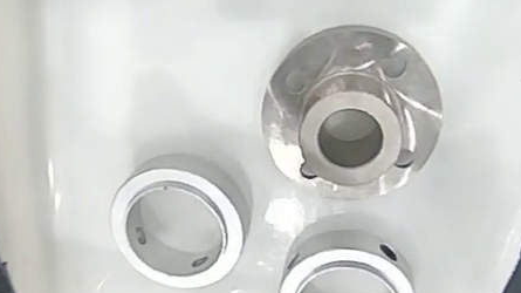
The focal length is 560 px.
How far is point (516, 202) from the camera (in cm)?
18.7
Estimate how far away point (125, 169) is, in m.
0.204
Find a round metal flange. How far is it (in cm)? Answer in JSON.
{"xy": [351, 111], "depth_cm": 16.3}
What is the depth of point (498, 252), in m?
0.196
